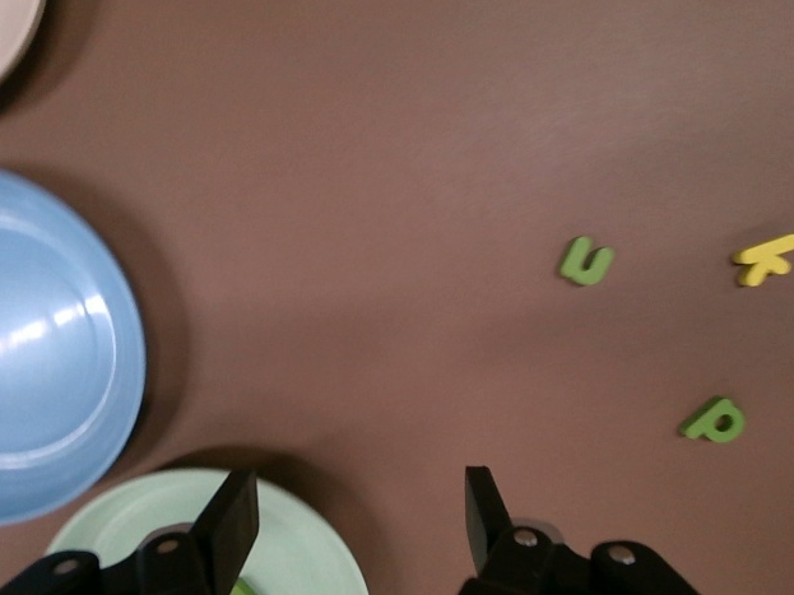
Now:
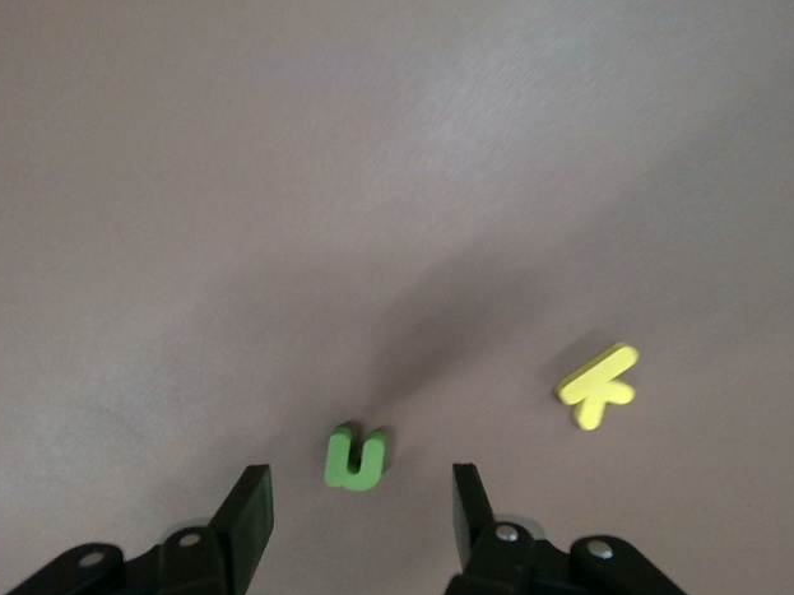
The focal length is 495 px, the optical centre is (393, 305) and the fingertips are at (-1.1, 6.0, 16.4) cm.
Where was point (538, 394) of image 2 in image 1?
[716, 256]
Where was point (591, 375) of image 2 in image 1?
[766, 247]
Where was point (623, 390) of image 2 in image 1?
[783, 263]
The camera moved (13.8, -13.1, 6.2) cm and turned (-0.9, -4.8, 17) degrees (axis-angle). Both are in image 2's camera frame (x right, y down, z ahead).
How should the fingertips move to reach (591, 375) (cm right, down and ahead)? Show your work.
Match in image 1: (766, 247)
Lens distortion: small
Corrected for the turn = (766, 247) rotated by (0.9, 4.8, -17) degrees = (799, 114)
Disparity in y = 114 - 375 = -261 px
Pixels from centre = 114 - 305 = -191 px
Depth = (focal length × move down - pixels from centre × move ahead) / disparity = (495 × (-13.1) - (-191) × 6.2) / (-261) = (-6484.5 - (-1184.2)) / (-261) = -5300.3 / (-261) = 20.3 cm
Right of the camera = (x - centre x) × depth / focal length = (591 - 393) × 20.3 / 495 = 8.1 cm
Down from the camera = (y - centre y) × depth / focal length = (375 - 305) × 20.3 / 495 = 2.9 cm
From the fingertips = (right, down, depth) - fingertips = (8.1, 2.9, 20.3) - (-1.1, 6.0, 16.4) = (9.2, -3.1, 3.9) cm
Between the fingers? no
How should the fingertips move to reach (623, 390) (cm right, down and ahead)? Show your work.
Match in image 1: (783, 263)
Lens distortion: small
Corrected for the turn = (783, 263) rotated by (0.9, 4.8, -17) degrees = (822, 125)
Disparity in y = 125 - 390 = -265 px
Pixels from centre = 125 - 305 = -180 px
Depth = (focal length × move down - pixels from centre × move ahead) / disparity = (495 × (-13.1) - (-180) × 6.2) / (-265) = (-6484.5 - (-1116)) / (-265) = -5368.5 / (-265) = 20.3 cm
Right of the camera = (x - centre x) × depth / focal length = (623 - 393) × 20.3 / 495 = 9.4 cm
Down from the camera = (y - centre y) × depth / focal length = (390 - 305) × 20.3 / 495 = 3.5 cm
From the fingertips = (right, down, depth) - fingertips = (9.4, 3.5, 20.3) - (-1.1, 6.0, 16.4) = (10.5, -2.5, 3.9) cm
Between the fingers? no
